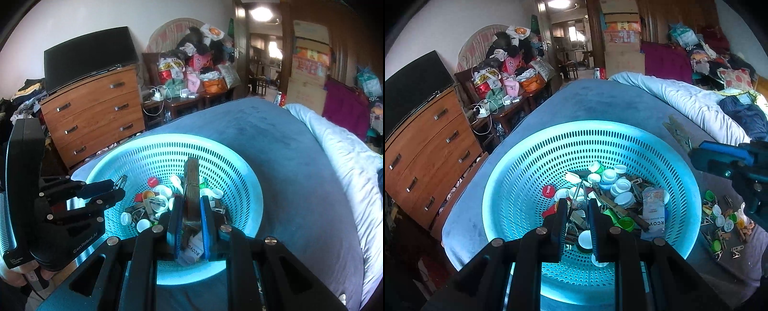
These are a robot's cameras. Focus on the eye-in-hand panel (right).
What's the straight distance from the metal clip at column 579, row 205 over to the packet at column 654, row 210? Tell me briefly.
Roughly 5.2 inches.
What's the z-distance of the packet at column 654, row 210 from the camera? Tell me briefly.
That's 8.3 inches.
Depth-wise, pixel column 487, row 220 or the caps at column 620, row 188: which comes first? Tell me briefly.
Going with pixel column 487, row 220.
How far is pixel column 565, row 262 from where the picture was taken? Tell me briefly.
Close to 8.0 inches.
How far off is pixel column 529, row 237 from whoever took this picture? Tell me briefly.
Pixel column 529, row 237 sits about 2.8 inches away.
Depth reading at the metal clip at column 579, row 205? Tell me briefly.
It's roughly 10.2 inches from the lens.
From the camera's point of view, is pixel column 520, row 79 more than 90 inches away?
No.
